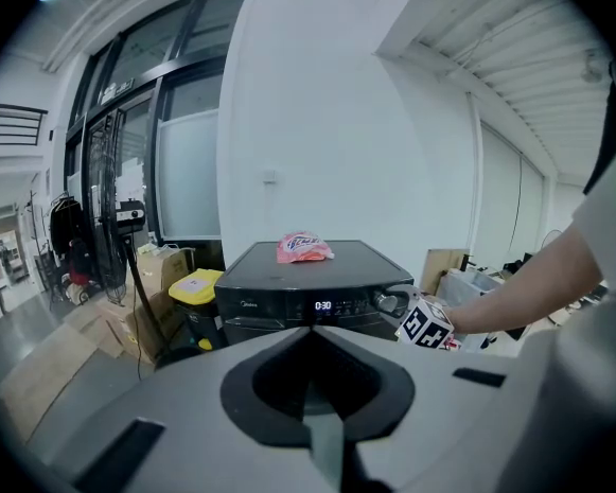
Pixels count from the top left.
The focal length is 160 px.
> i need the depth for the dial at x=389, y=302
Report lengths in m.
approx. 0.392 m
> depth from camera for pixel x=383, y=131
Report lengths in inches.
approx. 37.3 in
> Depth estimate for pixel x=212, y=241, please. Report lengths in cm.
approx. 137.5 cm
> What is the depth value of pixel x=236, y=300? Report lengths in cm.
approx. 40.2 cm
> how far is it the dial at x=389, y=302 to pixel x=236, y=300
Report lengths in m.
approx. 0.412 m
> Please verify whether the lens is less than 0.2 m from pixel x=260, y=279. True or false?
false
